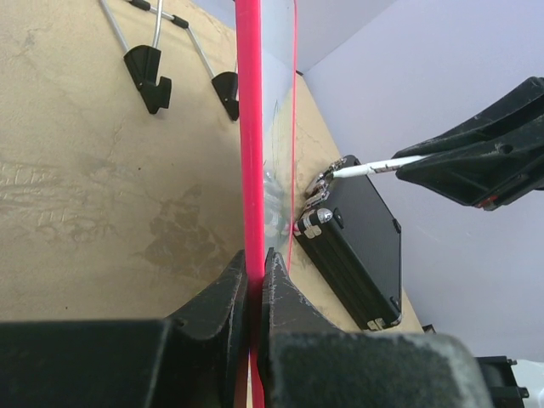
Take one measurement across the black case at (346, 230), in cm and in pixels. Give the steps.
Physical size ≈ 24.2 cm
Endpoints: (314, 180), (401, 313)
Size in the image = √((401 − 314)² + (313 − 180)²) = 159 px
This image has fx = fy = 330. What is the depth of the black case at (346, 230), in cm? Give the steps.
Depth = focal length × physical size ÷ size in the image = 330 × 24.2 ÷ 159 = 50.2 cm
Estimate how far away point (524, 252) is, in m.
0.668
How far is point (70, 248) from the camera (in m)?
0.225
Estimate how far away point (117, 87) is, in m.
0.330
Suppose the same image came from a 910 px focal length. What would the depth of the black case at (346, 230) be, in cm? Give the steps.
Depth = focal length × physical size ÷ size in the image = 910 × 24.2 ÷ 159 = 138.5 cm
